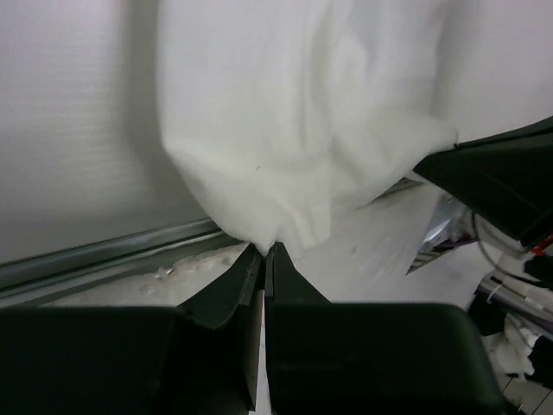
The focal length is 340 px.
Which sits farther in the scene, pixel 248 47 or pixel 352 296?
pixel 352 296

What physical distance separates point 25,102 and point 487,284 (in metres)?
0.729

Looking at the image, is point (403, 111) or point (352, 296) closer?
point (403, 111)

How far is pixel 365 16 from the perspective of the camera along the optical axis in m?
0.174

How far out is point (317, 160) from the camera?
0.199 metres

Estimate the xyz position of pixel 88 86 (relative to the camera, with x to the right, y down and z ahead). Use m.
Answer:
(-0.064, -0.042, 0.114)

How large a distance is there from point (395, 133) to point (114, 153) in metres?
0.167

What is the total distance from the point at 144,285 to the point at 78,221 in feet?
0.154

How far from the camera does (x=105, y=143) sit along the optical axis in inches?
4.92

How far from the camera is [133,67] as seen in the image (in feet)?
0.391

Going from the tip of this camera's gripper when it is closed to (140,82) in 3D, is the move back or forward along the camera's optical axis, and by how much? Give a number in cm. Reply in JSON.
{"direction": "back", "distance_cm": 2.7}

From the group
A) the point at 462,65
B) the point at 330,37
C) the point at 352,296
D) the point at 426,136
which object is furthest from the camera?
the point at 352,296

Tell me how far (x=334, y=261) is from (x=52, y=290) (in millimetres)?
187

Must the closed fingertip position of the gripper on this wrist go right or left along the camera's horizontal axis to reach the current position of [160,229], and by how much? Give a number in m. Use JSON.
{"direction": "left", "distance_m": 0.049}

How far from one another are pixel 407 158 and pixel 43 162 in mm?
196

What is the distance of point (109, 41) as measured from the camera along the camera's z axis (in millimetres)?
111

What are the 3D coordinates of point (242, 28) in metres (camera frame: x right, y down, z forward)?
(-0.014, -0.074, 0.137)

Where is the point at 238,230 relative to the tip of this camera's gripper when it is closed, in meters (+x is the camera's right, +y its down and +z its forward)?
(-0.012, -0.007, 0.010)

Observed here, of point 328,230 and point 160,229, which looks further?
point 328,230

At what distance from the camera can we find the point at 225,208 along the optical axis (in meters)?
0.155

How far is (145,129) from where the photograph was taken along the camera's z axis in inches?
5.18

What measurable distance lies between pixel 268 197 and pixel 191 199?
1.61 inches

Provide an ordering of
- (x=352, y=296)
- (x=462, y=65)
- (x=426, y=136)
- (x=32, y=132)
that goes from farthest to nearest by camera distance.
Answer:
(x=352, y=296) > (x=462, y=65) > (x=426, y=136) > (x=32, y=132)

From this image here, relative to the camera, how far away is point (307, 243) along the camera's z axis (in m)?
0.215

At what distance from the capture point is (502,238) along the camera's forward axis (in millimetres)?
369

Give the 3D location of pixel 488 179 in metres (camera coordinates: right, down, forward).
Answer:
(0.141, -0.020, 0.222)

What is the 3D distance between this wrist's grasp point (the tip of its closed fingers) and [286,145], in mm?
59
